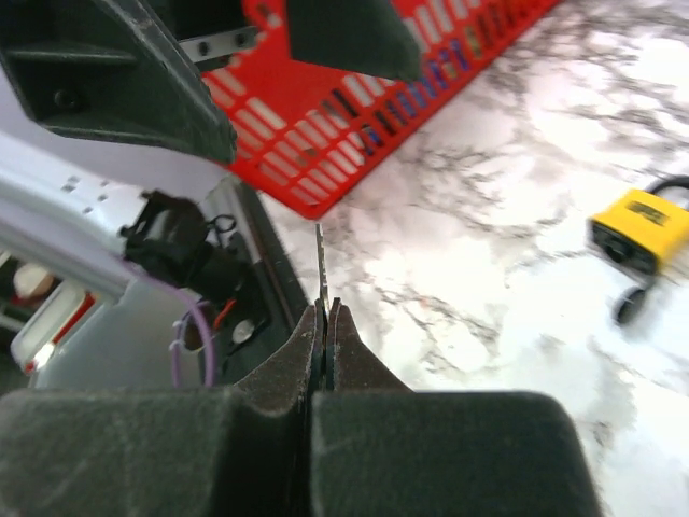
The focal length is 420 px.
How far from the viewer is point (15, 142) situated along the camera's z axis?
0.407 meters

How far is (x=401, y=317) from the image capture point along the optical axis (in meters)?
0.357

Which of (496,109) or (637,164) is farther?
(496,109)

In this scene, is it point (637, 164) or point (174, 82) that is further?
point (637, 164)

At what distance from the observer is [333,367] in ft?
0.296

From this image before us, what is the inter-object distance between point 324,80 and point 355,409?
1.327 ft

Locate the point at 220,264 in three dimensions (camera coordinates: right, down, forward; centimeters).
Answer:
(-14.9, 0.4, 49.4)

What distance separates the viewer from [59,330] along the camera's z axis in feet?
5.697

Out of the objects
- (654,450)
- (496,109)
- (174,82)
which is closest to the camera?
(174,82)

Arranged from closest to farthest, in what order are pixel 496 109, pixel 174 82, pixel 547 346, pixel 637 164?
pixel 174 82 → pixel 547 346 → pixel 637 164 → pixel 496 109

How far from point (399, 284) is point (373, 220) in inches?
3.78

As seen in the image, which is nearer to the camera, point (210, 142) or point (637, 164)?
point (210, 142)

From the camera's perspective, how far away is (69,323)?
5.743 feet

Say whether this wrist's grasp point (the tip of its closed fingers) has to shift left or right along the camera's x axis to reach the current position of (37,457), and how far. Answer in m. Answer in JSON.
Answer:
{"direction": "left", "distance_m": 0.017}

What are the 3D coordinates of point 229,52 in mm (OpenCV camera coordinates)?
(-57, -100, 202)

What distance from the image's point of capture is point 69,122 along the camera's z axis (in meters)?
0.140

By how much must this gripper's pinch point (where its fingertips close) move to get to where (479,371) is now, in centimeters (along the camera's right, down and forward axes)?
(9.7, 5.6, 14.2)

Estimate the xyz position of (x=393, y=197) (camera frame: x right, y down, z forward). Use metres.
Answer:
(0.048, -0.066, 0.444)

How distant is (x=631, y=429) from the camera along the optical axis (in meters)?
0.223

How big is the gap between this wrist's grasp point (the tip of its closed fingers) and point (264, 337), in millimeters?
324

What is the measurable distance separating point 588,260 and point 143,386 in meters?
0.539

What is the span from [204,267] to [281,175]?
14.1 centimetres

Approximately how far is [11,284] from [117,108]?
2.681 m

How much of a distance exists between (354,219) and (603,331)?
0.892 feet

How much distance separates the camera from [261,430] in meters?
0.045

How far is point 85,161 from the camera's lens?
66.3cm

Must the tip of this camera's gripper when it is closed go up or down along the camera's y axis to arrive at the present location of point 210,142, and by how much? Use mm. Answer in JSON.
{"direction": "up", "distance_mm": 52}
